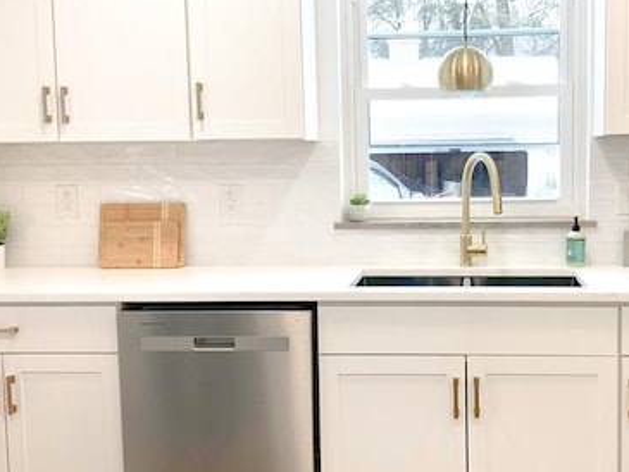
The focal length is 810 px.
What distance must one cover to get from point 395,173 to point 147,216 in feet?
3.17

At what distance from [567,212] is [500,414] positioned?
0.98 m

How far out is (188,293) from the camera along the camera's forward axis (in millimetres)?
2512

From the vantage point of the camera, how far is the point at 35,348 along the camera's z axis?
8.65ft

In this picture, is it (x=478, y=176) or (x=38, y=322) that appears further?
(x=478, y=176)

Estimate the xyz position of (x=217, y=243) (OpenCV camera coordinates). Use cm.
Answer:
(-37, 3, 317)

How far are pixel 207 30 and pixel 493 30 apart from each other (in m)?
1.07

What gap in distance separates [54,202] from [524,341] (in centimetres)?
191

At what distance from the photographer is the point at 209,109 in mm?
2818

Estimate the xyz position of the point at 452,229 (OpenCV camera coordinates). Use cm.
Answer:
(52, -2, 302)

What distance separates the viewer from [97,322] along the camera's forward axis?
259 centimetres

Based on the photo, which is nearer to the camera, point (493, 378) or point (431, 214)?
point (493, 378)

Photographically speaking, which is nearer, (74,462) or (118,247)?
(74,462)

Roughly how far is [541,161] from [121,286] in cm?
160

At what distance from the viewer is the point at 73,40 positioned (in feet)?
9.40

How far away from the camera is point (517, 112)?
3054 millimetres

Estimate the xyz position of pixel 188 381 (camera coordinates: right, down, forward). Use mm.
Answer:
(-379, 444, 2519)

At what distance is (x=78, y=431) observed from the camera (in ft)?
8.66

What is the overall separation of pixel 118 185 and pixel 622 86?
190cm

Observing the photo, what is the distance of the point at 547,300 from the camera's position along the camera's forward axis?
232 centimetres

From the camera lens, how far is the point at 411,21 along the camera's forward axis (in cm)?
310
